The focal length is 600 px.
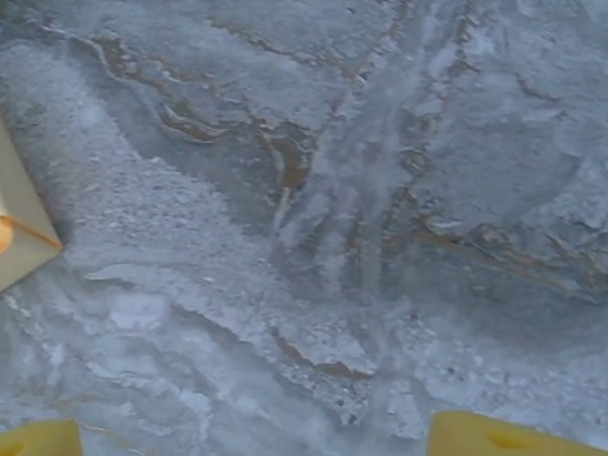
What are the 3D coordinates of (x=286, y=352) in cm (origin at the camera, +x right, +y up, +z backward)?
(-0.7, -4.7, -22.6)

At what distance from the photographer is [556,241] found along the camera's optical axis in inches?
9.02

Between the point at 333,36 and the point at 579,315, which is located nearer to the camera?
the point at 579,315

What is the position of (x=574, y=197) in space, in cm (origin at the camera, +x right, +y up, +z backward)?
(10.1, 1.2, -23.3)

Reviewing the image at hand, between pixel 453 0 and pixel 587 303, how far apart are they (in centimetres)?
13.5

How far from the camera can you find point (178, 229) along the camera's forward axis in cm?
24.3

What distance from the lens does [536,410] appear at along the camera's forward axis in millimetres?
214

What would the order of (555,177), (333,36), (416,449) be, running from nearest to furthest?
(416,449), (555,177), (333,36)

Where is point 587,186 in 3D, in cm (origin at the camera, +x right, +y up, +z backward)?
(10.5, 1.6, -23.4)

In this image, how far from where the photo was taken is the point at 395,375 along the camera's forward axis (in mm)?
220

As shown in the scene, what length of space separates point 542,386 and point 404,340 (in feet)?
0.16

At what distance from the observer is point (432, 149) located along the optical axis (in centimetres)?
24.3

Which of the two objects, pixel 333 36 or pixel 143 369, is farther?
pixel 333 36

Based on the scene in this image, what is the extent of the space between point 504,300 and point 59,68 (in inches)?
8.57

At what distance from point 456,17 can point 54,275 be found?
0.662 ft

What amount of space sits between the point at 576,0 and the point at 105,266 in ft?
0.73

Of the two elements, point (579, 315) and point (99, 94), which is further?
point (99, 94)

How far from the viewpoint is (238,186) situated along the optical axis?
0.808ft

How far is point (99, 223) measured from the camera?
247mm

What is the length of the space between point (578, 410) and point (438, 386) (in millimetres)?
46

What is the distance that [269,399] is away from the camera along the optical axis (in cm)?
22.2

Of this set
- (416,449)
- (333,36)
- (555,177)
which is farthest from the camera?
(333,36)

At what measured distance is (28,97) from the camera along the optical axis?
26.8cm
